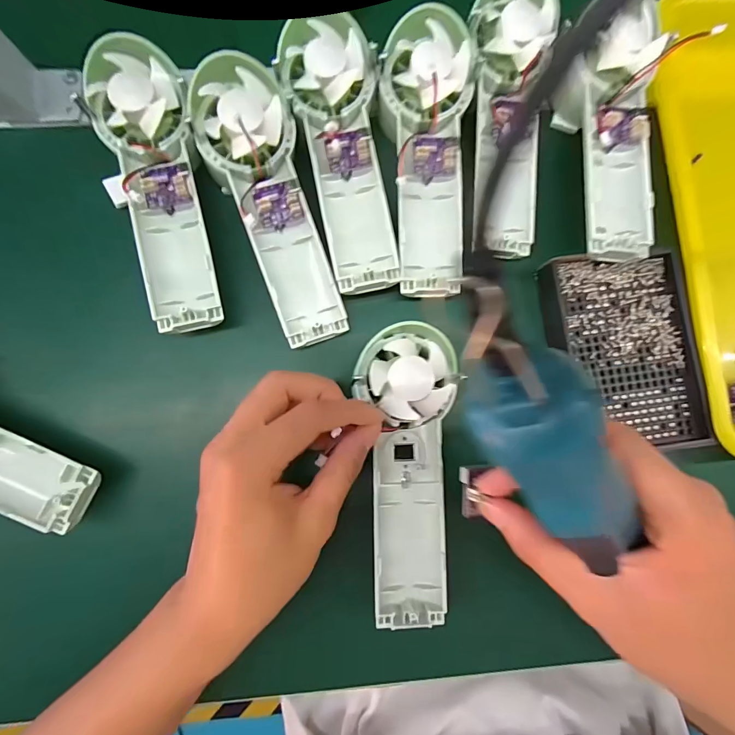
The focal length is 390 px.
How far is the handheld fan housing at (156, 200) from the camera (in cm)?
24.6
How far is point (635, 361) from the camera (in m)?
0.262
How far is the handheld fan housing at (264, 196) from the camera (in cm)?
25.5
